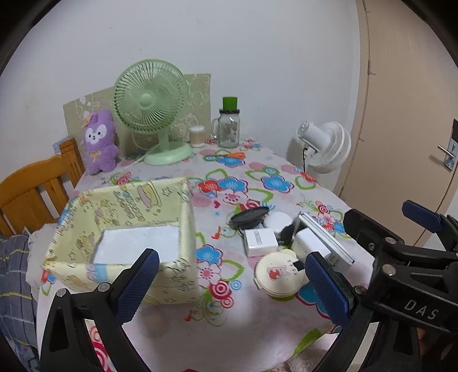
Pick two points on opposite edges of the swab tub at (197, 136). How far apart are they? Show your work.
Actual span ≈ 6.6 cm
Opposite edges: (188, 137), (206, 134)
Span in pixels = √((206 - 188)² + (137 - 134)²) = 18 px
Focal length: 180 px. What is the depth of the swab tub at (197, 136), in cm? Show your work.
Distance from the camera = focal length · actual span / span in pixels = 180 · 6.6 / 18 = 66.0 cm
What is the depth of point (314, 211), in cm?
34.4
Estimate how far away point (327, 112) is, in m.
0.87
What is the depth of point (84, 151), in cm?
48.6
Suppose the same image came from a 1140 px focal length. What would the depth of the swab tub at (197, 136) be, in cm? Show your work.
Distance from the camera = focal length · actual span / span in pixels = 1140 · 6.6 / 18 = 418.0 cm
